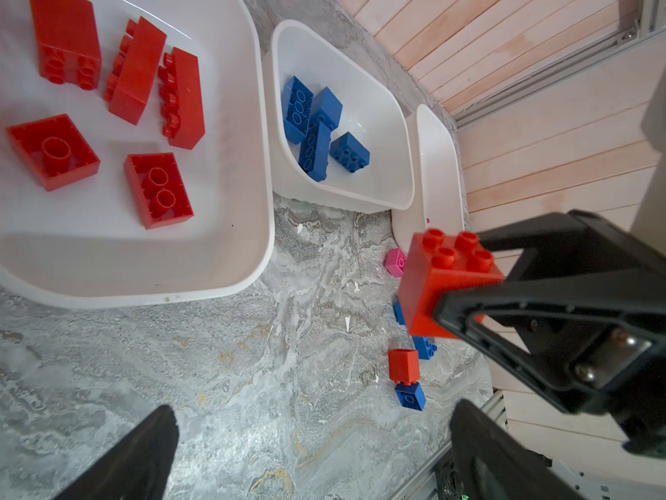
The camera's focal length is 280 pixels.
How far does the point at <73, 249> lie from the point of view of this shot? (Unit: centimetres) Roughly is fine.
17 centimetres.

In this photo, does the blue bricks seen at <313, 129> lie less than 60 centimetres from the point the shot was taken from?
Yes.

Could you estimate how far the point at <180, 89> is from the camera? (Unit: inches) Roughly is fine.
8 inches.

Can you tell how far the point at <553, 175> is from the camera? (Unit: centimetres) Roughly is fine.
75 centimetres.

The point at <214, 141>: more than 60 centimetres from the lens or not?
No.

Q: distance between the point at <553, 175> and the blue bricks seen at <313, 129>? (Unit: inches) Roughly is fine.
28 inches.

